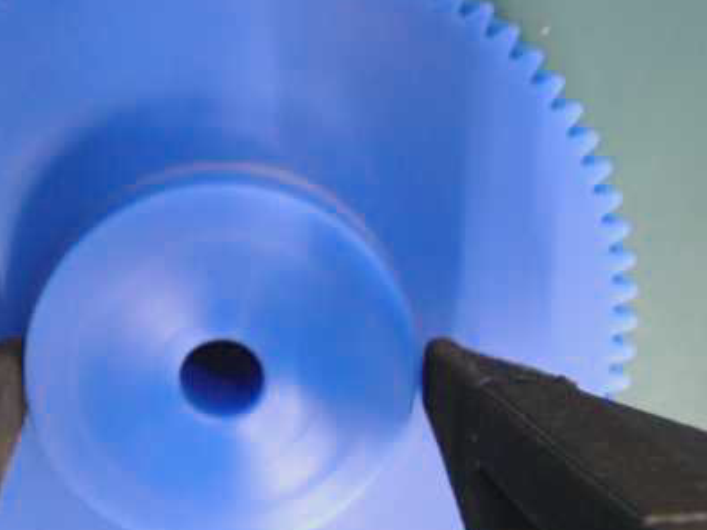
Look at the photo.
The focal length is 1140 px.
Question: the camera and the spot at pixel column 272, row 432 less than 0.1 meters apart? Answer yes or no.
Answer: no

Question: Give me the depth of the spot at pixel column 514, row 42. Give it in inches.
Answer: around 7.0 inches

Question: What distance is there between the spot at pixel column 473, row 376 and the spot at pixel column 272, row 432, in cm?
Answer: around 3.7 centimeters

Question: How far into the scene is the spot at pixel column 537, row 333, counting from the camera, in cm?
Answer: around 18.4 centimeters

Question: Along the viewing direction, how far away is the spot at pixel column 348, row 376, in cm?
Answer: around 16.7 centimeters

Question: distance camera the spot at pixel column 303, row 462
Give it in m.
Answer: around 0.170 meters

